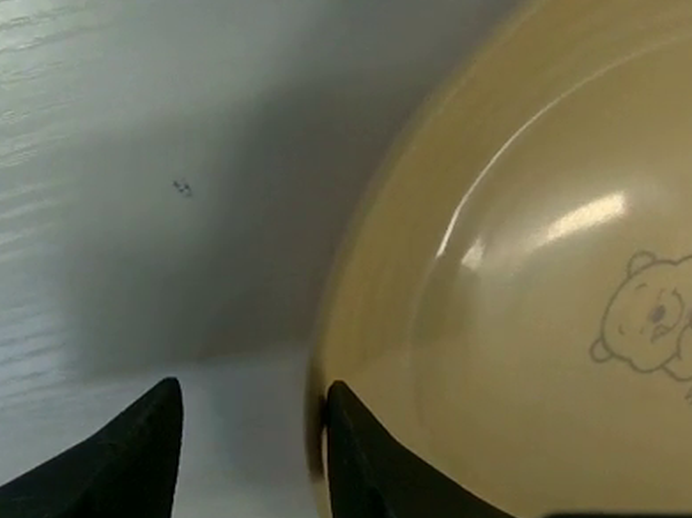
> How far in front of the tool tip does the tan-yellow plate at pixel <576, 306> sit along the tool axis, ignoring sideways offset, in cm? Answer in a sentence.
To be level with the tan-yellow plate at pixel <576, 306>, the gripper must still advance 2.6 cm.
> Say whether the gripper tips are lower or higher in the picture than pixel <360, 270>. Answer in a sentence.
In the picture, the gripper tips appear lower than pixel <360, 270>.
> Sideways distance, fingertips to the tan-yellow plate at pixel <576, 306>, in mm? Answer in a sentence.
Compared with the fingertips, the tan-yellow plate at pixel <576, 306> sits off to the side by 76 mm right.
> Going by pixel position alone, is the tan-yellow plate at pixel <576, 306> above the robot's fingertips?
Yes.
